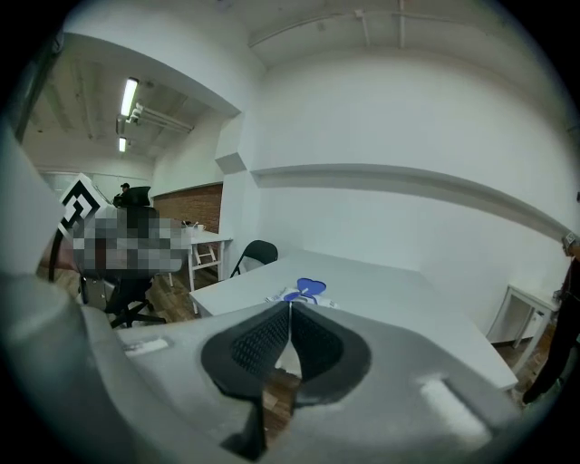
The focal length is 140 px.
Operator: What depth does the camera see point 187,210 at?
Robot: About 2.346 meters.
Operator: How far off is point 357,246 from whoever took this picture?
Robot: About 1.012 meters.
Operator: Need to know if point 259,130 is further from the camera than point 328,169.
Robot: Yes.
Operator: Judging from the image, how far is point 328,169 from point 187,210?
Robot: About 2.746 meters.
